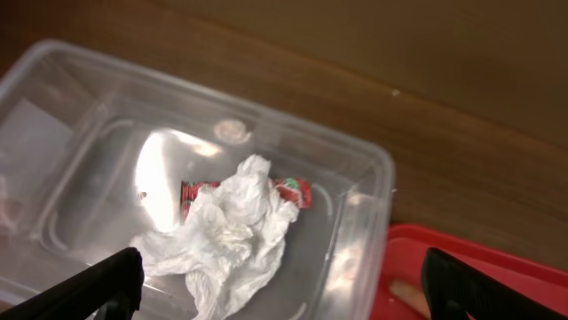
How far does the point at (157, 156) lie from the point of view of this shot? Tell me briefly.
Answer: The distance between the lens and the point at (157, 156) is 12.4 in.
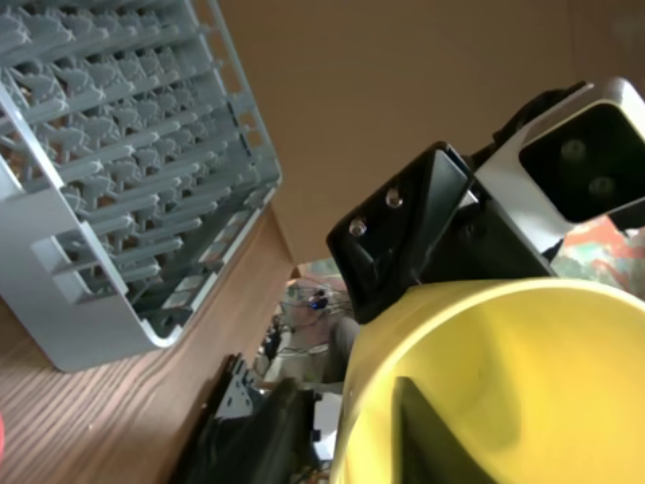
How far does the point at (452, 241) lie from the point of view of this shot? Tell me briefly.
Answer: The distance between the lens and the point at (452, 241) is 7.6 in.
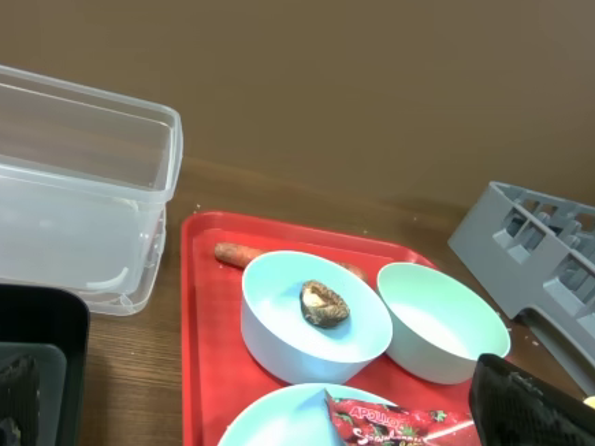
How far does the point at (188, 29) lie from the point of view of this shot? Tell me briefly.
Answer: The distance between the lens and the point at (188, 29) is 20.2 in.
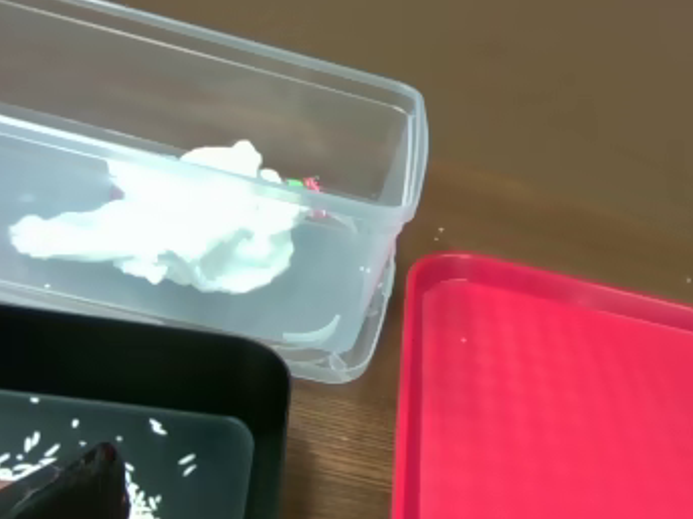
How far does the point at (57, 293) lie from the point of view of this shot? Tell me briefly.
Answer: The distance between the lens and the point at (57, 293) is 13.3 in.
